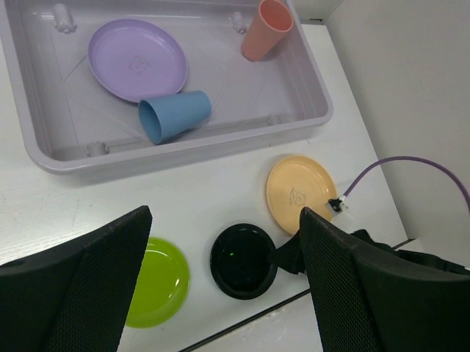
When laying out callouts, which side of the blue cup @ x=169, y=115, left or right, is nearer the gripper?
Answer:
Right
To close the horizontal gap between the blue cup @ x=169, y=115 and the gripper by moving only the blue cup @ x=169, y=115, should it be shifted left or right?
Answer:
Right
